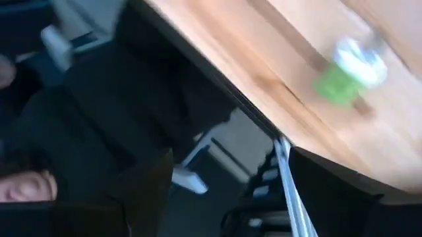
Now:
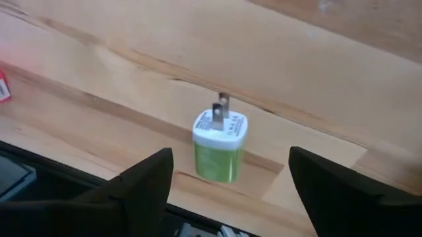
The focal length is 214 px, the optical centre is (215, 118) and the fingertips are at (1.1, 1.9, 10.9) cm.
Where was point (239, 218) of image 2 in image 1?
[302, 138]
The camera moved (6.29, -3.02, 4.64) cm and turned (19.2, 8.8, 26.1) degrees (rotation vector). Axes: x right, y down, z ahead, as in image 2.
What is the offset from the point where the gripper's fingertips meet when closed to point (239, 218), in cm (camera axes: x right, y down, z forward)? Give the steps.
Same point in image 1: (302, 138)
Lens distortion: small
Corrected for the turn = (302, 138) rotated by (-19.2, -8.8, -26.1) degrees = (286, 175)
Parallax in x = 286 − 239 = 47 px
Pixels from centre = 286 − 215 = 71 px
Depth = (focal length × move right − pixels from centre × move ahead) / parallax = (214 × 6.29 − 71 × 4.64) / 47 = (1346.06 − 329.44) / 47 = 1016.62 / 47 = 21.6 cm
Right of the camera = (x − centre x) × depth / focal length = (239 − 215) × 21.6 / 214 = 2.4 cm
Down from the camera = (y − centre y) × depth / focal length = (218 − 118) × 21.6 / 214 = 10.1 cm
From the fingertips = (right, down, depth) − fingertips = (2.4, 10.1, 21.6) − (1.1, 1.9, 10.9) = (1.3, 8.2, 10.7) cm
Would closing now pinch that exact spot? no
